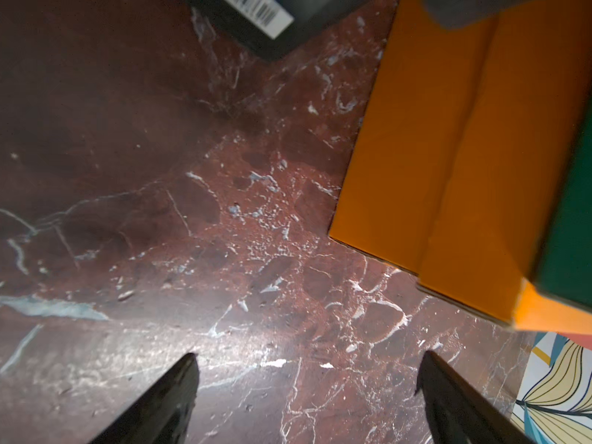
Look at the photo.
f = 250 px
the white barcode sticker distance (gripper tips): 12.7 cm
